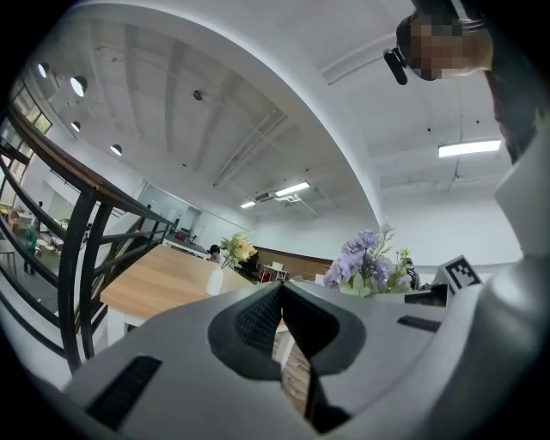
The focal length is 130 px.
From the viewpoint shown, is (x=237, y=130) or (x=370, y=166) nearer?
(x=370, y=166)

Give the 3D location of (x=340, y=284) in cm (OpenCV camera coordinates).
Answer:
(10.4, 10.7, 18.6)

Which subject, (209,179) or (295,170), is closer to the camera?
(295,170)

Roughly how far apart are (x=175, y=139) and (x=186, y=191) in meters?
2.35

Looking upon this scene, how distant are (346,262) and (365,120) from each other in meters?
2.80

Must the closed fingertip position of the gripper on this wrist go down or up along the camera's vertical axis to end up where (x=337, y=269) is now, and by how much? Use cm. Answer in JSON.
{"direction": "down", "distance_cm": 3.0}

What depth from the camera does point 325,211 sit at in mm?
4229

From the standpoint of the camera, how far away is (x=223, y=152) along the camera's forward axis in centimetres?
369.6

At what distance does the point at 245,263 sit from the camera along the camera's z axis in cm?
558.0

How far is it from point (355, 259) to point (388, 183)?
141.71 inches

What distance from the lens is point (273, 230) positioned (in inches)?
222.94

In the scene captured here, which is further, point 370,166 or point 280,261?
point 280,261

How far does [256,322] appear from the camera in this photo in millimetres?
73

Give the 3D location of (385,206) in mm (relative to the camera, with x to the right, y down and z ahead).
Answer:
(2700, -315, 2670)

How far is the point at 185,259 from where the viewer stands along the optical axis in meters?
0.95

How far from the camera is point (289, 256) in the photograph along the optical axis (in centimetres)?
456.9

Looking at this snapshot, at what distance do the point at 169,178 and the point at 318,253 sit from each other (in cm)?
676.6

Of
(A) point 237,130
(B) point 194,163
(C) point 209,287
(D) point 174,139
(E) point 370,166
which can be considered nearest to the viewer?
(C) point 209,287

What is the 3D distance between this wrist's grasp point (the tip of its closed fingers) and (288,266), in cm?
461.0

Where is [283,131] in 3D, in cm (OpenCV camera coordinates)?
(12.6, -184.8, 239.8)

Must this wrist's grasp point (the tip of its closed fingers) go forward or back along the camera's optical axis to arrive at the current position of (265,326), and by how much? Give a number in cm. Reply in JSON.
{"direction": "back", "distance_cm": 3.3}

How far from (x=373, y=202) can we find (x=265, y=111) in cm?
268.8

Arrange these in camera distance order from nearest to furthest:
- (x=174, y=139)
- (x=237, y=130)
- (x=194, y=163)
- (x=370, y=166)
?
(x=370, y=166) < (x=237, y=130) < (x=174, y=139) < (x=194, y=163)

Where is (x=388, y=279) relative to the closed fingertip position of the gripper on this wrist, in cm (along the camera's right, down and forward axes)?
(18.0, 4.9, 5.6)

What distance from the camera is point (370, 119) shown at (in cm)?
164.0

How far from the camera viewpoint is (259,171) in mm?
4054

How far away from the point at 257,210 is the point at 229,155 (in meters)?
3.24
